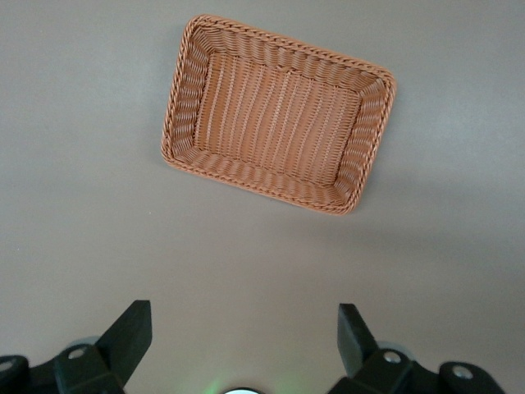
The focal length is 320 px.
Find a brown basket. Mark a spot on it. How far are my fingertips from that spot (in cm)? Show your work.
Where the fingertips would meet: pixel (245, 320), depth ≈ 16.4 cm
Brown basket: pixel (184, 98), depth ≈ 53.1 cm
Forward = object depth - fingertip depth = 53.1 - 16.4 = 36.7 cm
Right of the fingertips ≈ -12.4 cm
Down from the fingertips ≈ -23.2 cm
Distance = sqrt(forward^2 + right^2 + down^2) = sqrt(36.7^2 + (-12.4)^2 + (-23.2)^2) = 45.2 cm
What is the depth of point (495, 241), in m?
0.601
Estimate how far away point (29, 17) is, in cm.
55.1
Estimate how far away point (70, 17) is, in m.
0.548
